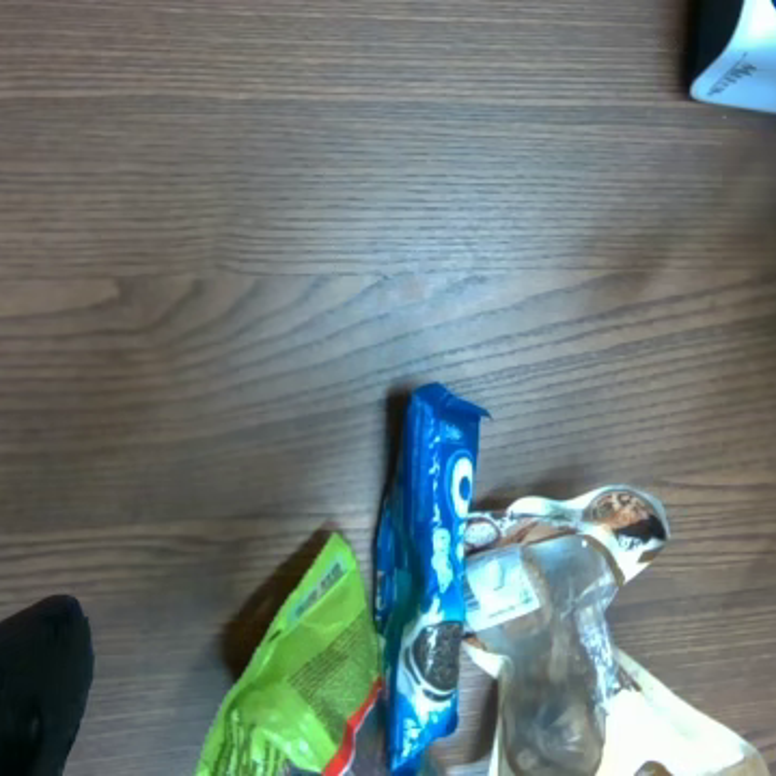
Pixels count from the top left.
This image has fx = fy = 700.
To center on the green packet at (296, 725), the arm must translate left.
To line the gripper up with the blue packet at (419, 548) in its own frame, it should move 14mm to the left and 144mm down.
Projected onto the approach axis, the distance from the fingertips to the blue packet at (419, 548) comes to 198mm.
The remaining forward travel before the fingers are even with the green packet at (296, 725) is 137mm.
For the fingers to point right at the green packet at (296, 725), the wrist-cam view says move down.
